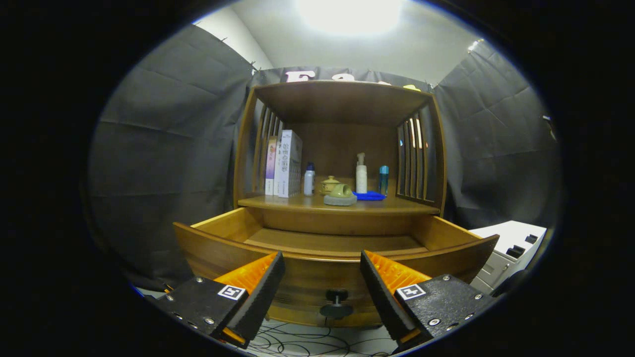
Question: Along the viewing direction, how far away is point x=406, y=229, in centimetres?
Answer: Roughly 44.4 cm from the viewpoint.

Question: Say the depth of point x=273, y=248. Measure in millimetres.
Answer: Somewhere near 349 mm.

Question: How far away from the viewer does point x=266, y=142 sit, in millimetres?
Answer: Its depth is about 528 mm.

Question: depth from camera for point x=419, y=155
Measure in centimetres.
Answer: About 48.2 cm.

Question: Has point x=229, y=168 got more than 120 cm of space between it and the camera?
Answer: No

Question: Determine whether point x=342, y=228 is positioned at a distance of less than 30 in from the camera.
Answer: Yes

